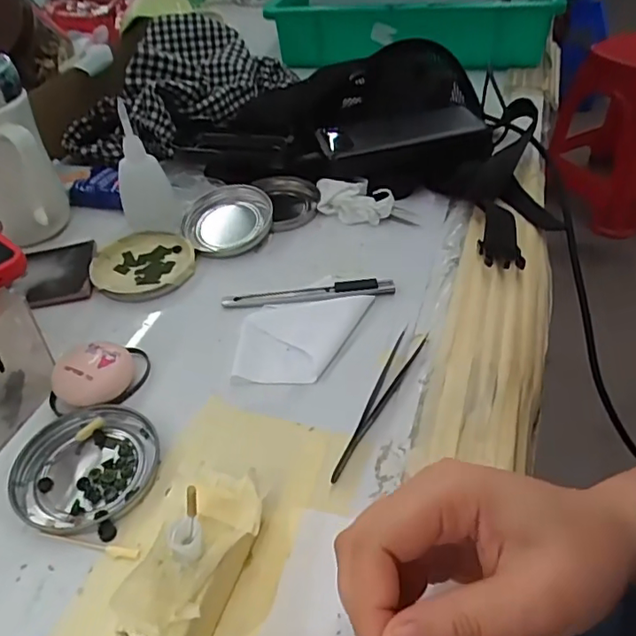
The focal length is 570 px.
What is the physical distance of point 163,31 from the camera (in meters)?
0.660

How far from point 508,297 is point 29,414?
1.077 ft

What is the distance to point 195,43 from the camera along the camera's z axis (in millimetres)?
661

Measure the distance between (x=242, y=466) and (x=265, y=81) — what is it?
50.1 cm

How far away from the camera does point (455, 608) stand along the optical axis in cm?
19.0

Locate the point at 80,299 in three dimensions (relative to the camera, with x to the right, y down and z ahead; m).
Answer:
(-0.181, -0.014, 0.435)

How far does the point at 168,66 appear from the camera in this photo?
55.7 cm

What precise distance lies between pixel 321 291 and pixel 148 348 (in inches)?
5.07

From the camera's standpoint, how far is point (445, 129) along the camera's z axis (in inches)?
19.97

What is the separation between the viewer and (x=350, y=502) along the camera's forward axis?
0.301 m

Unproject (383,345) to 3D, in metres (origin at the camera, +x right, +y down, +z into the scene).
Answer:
(0.044, 0.018, 0.384)

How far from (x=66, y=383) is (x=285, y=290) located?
16.3cm

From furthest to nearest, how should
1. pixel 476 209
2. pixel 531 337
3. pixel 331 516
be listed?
pixel 476 209 > pixel 531 337 > pixel 331 516

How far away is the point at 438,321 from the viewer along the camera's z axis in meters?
0.398

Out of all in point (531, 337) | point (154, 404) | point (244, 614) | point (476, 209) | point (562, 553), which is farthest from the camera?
point (476, 209)

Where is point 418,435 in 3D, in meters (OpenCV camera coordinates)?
(0.058, 0.068, 0.331)

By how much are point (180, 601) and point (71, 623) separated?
0.070 meters

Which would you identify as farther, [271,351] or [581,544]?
[271,351]

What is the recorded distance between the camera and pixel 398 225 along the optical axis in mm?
482

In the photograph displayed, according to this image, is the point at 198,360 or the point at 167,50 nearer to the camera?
the point at 198,360

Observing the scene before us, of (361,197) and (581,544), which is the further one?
(361,197)

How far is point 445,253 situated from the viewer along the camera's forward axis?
0.455 m

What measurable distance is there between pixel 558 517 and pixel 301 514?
132 mm
